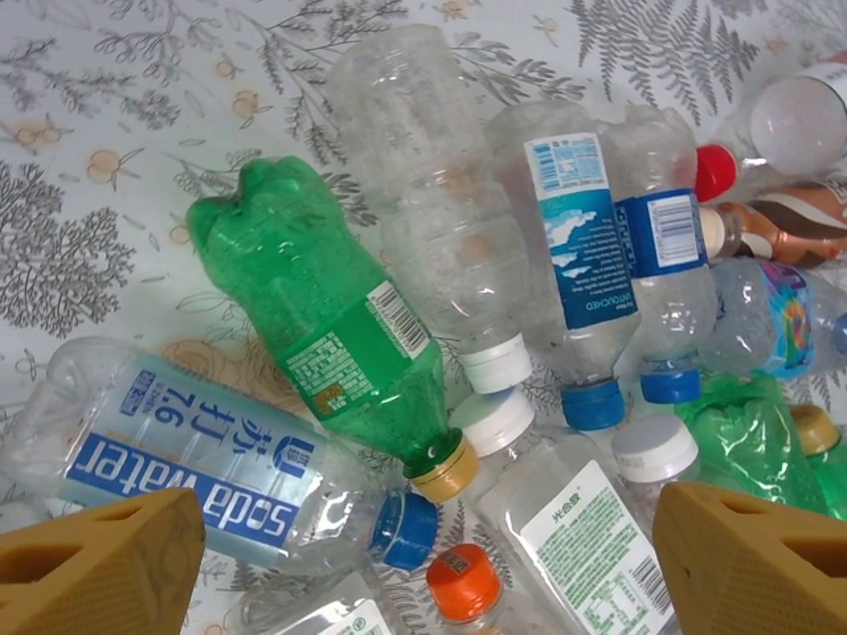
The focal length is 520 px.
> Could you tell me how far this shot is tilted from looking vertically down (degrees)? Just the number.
20
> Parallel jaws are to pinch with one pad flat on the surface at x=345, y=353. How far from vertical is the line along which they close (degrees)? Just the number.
18
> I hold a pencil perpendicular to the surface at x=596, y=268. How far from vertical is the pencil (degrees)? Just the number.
5
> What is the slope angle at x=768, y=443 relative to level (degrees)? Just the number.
17
